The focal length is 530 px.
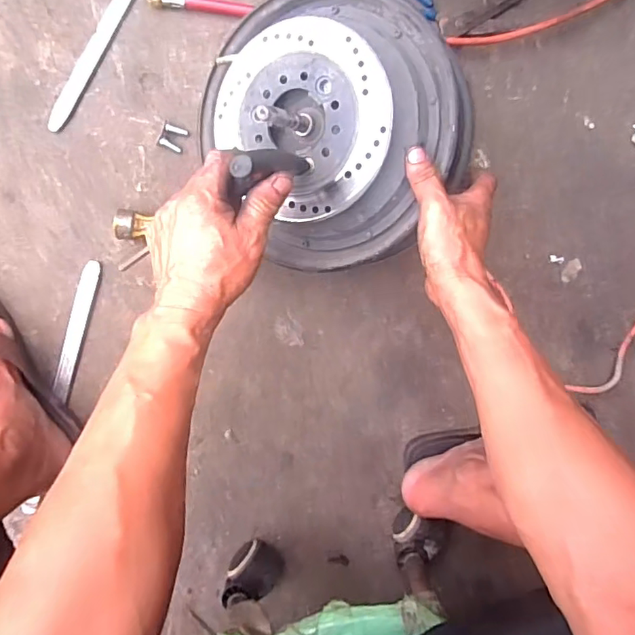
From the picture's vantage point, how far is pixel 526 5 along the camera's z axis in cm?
59.2

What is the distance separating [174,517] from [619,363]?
560 millimetres

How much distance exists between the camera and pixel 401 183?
0.446 meters

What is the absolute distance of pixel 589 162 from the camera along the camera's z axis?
0.634m

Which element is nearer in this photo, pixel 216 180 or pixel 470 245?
pixel 216 180

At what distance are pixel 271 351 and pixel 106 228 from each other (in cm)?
23.1

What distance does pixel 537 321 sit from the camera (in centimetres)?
64.0

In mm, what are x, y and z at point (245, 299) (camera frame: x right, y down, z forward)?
(-80, -24, 603)

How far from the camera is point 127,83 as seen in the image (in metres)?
0.576

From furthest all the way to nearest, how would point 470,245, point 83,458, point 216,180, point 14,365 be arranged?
1. point 14,365
2. point 470,245
3. point 216,180
4. point 83,458

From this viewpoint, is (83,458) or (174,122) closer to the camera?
(83,458)

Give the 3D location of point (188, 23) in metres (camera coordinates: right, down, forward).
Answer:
(-0.147, -0.338, 0.568)

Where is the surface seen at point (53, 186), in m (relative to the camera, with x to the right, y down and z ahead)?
(-0.292, -0.148, 0.579)

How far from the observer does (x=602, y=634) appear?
10.98 inches

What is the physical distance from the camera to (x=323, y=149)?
0.438 m

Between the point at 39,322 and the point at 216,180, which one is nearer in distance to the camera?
the point at 216,180

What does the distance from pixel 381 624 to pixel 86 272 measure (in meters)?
0.451

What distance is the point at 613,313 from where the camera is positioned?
659mm

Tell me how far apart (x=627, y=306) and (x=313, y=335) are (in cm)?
40.3

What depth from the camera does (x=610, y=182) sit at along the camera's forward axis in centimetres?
63.7

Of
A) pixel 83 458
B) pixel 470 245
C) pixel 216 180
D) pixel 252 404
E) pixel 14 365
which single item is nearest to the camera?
pixel 83 458

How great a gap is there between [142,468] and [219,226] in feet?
0.500

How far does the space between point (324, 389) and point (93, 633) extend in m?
0.386
